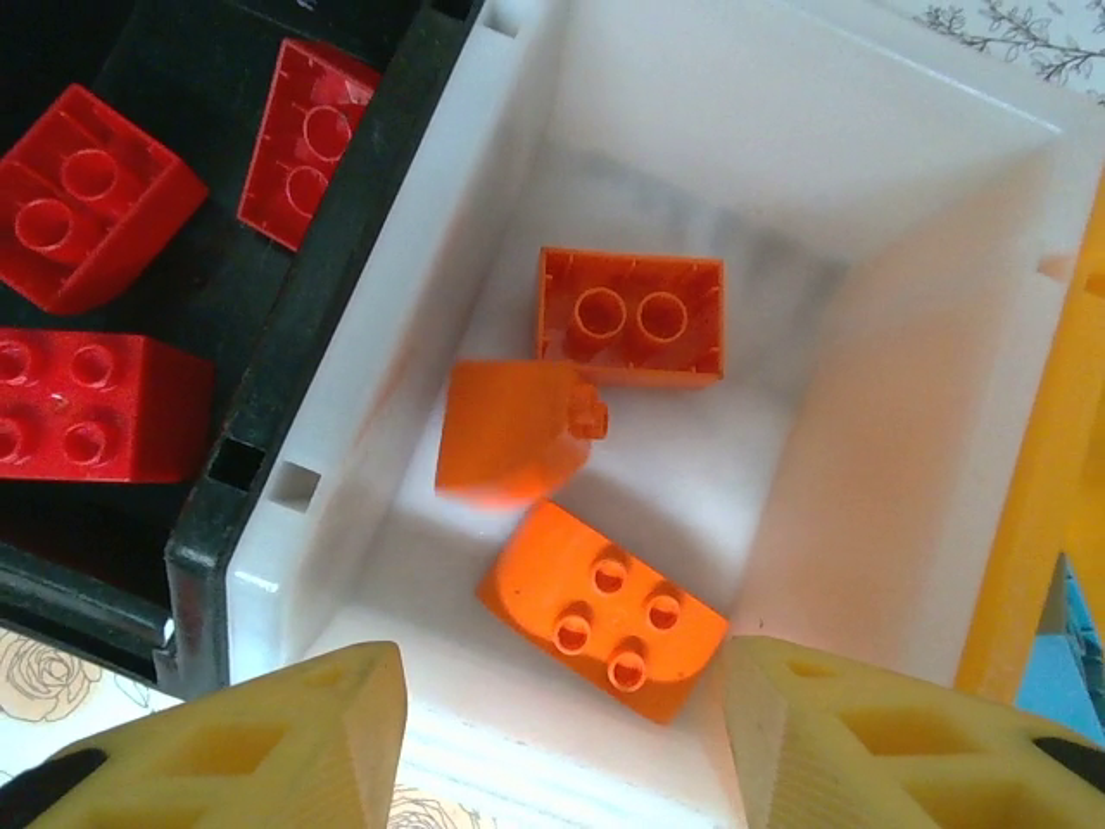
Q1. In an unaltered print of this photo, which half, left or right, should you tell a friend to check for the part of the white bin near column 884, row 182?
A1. right

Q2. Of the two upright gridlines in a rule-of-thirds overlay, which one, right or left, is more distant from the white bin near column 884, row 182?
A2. left

